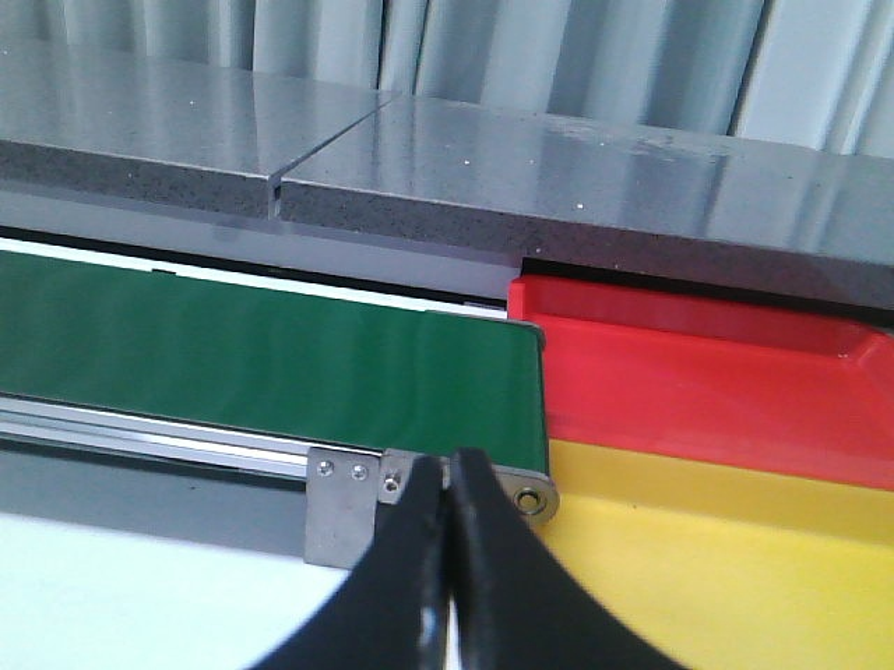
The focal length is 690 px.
To group a napkin with the green belt at pixel (x=253, y=358), which side of the photo, right or left, should it be placed on?
left
In a 180-degree rotated copy of this photo, is the gripper to the left of the green belt at pixel (x=253, y=358)?
yes
